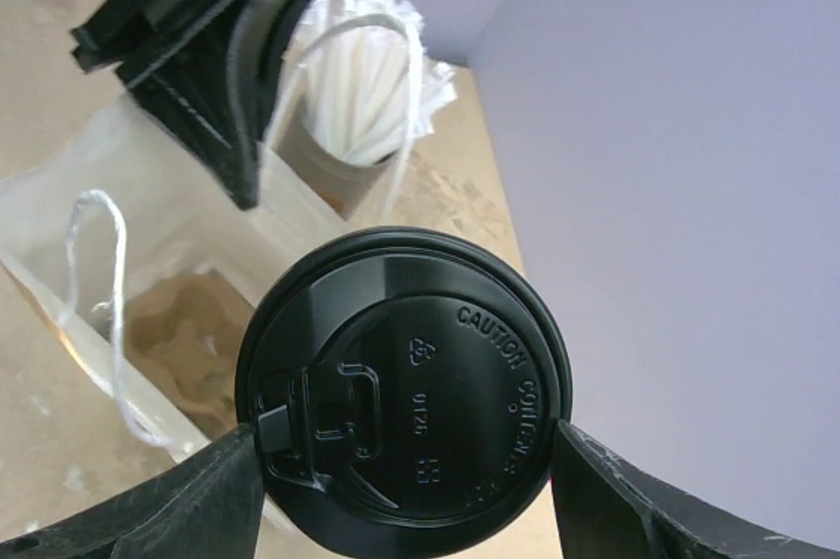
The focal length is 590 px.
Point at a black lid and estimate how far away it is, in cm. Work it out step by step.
Position in the image: (405, 390)
Endpoints: (344, 237), (466, 546)
Size in pixels = √((466 - 344)² + (546 - 237)²) = 332 px
True size ≈ 8.2 cm
Distance from the camera = focal length · true size / size in pixels = 590 · 8.2 / 332 = 14.6 cm
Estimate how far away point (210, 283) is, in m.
0.432
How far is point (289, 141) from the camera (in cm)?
55.6
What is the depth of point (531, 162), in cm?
80.6
